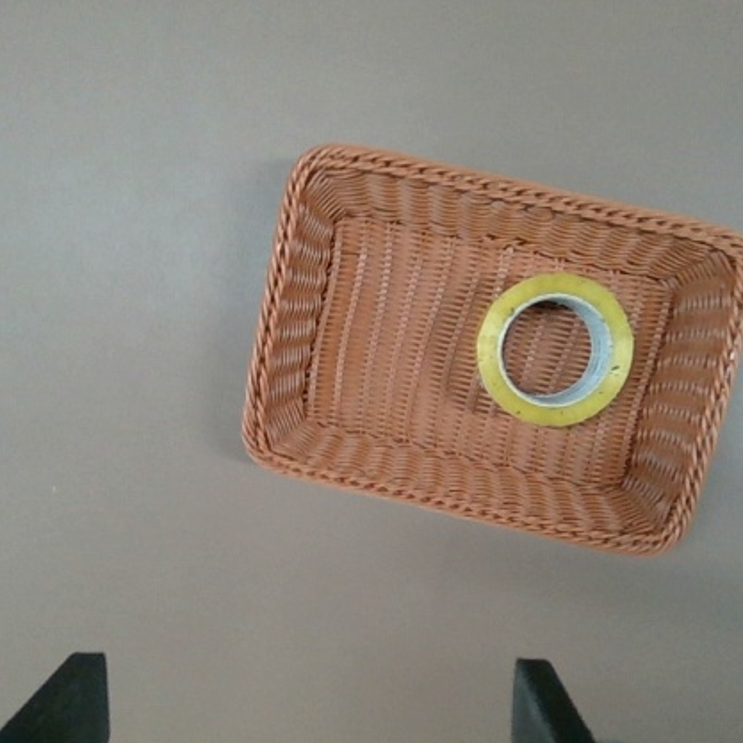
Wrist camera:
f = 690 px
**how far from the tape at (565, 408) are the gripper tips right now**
about 406 millimeters

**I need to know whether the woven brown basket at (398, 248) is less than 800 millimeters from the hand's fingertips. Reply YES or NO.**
YES

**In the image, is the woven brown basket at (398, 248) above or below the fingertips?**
above

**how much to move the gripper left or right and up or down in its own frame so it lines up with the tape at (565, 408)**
170 millimeters right / 51 millimeters up

